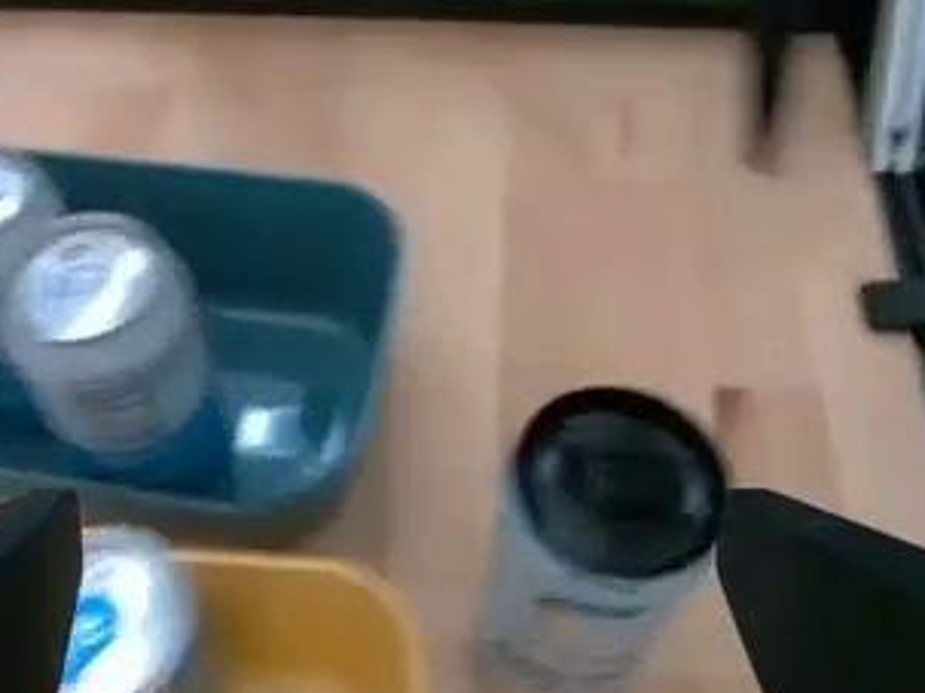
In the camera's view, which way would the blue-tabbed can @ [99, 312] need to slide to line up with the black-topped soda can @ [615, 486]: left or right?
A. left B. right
B.
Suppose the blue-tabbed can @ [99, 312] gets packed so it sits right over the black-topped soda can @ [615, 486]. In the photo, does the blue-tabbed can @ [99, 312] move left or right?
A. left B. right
B.
